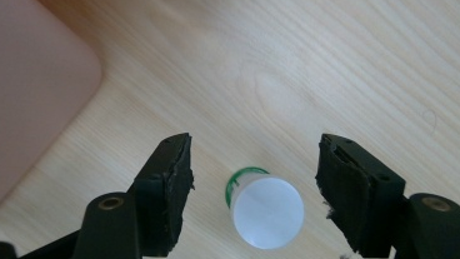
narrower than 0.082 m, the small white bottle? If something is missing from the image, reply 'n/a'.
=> Yes.
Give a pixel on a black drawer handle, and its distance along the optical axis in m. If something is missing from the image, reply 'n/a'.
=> n/a
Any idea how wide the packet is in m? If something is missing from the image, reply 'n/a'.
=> n/a
